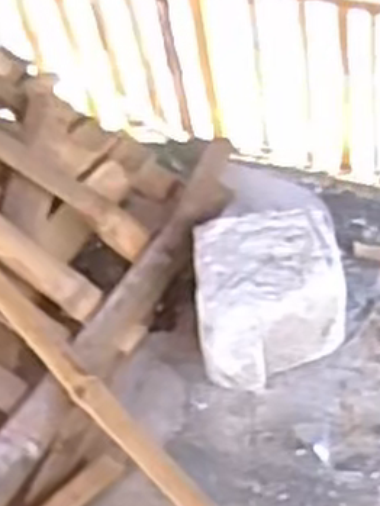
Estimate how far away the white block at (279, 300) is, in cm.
86.4
